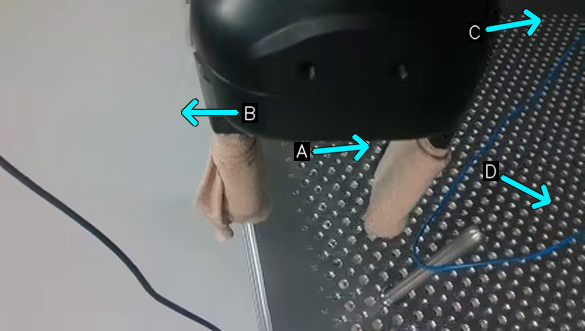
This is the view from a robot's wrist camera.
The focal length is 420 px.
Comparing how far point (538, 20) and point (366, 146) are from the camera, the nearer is point (366, 146).
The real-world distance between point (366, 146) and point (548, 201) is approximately 8.3 inches.
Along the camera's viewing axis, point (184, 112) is 19.0 inches out.
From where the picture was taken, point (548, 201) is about 18.5 inches away.
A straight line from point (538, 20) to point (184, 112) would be 21.6 inches long.
